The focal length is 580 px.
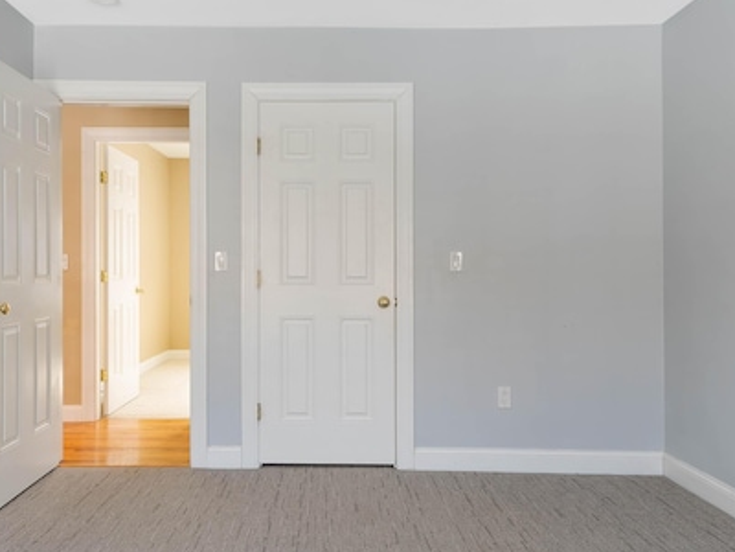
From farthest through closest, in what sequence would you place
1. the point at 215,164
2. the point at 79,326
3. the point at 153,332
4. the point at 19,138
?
the point at 153,332, the point at 79,326, the point at 215,164, the point at 19,138

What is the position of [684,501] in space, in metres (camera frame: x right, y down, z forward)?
(1.51, 1.08, 2.89)

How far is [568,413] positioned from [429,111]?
72.3 inches

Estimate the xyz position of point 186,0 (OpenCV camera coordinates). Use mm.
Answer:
(-916, -1384, 2866)

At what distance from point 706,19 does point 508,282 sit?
157 centimetres

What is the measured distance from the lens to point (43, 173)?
2911 millimetres

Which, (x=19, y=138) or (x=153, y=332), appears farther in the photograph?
(x=153, y=332)

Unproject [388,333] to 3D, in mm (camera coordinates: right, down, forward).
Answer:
(111, 326, 3276)

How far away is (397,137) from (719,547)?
239cm

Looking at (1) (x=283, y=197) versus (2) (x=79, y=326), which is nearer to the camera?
(1) (x=283, y=197)

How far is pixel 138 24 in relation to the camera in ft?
10.3

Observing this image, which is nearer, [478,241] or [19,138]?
[19,138]

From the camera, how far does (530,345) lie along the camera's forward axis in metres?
3.27

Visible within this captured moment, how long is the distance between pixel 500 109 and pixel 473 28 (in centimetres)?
47

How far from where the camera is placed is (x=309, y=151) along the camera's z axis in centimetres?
326

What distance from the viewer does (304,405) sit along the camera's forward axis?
10.7ft

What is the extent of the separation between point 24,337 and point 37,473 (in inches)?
29.3

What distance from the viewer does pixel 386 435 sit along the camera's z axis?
3.27 metres

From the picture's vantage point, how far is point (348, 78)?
324cm

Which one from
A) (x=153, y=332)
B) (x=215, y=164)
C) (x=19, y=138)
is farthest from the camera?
(x=153, y=332)

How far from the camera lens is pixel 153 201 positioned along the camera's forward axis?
654 cm

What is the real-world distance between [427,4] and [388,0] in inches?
8.0

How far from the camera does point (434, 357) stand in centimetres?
326
